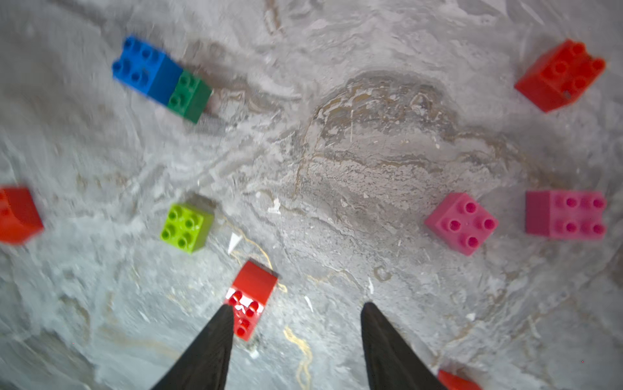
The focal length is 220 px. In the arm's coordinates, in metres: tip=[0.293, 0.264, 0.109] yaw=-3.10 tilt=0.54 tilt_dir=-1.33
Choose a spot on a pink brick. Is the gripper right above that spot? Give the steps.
Pink brick: pixel (461, 223)
Where the gripper would land: (314, 262)
Offset right in the image: about 0.110 m
Offset up in the image: about 0.034 m
Image right, in the arm's axes = (cos(yaw), sin(yaw)) = (cos(-3.10), sin(-3.10)) = (-0.999, -0.042)
Image up, in the arm's axes = (-sin(yaw), cos(yaw)) = (0.042, -0.999)
Move = offset right * image right + offset up * image up = 0.110 * (-0.999, -0.042) + 0.034 * (0.042, -0.999) = (-0.108, -0.039) m
Goal = tip + move = (0.293, 0.264) + (-0.108, -0.039) = (0.185, 0.225) m
Length of the move = sqrt((-0.108)^2 + (-0.039)^2) = 0.115 m
Lined up (within 0.02 m)? 0.115 >= 0.02, so no
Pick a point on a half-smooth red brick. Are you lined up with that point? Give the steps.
Half-smooth red brick: pixel (250, 297)
Where the gripper would land: (314, 262)
Offset right in the image: about -0.049 m
Offset up in the image: about -0.022 m
Image right, in the arm's axes = (cos(yaw), sin(yaw)) = (cos(-3.10), sin(-3.10)) = (-0.999, -0.042)
Image up, in the arm's axes = (-sin(yaw), cos(yaw)) = (0.042, -0.999)
Move = offset right * image right + offset up * image up = -0.049 * (-0.999, -0.042) + (-0.022) * (0.042, -0.999) = (0.048, 0.024) m
Goal = tip + move = (0.293, 0.264) + (0.048, 0.024) = (0.341, 0.288) m
Length of the move = sqrt(0.048^2 + 0.024^2) = 0.054 m
Lined up (within 0.02 m)? 0.054 >= 0.02, so no
